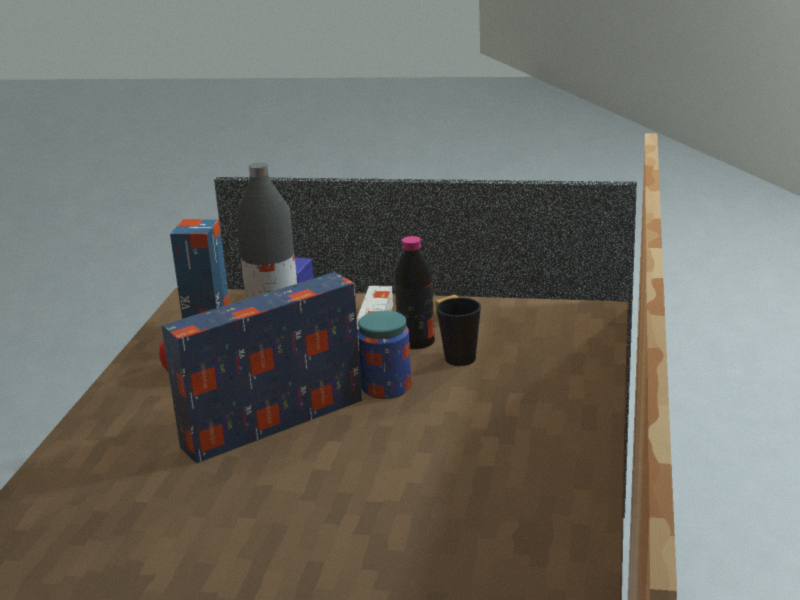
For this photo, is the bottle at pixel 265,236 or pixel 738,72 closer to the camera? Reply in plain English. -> Closer: the bottle at pixel 265,236
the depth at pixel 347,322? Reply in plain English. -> That's 5.6 feet.
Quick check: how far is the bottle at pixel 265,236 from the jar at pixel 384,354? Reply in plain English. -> About 1.0 feet apart.
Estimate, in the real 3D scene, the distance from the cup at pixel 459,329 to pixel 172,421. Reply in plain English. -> 1.5 feet
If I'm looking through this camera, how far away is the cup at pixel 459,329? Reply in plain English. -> About 6.0 feet.
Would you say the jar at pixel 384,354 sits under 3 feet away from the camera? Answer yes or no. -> No.
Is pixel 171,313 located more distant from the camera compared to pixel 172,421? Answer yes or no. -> Yes.
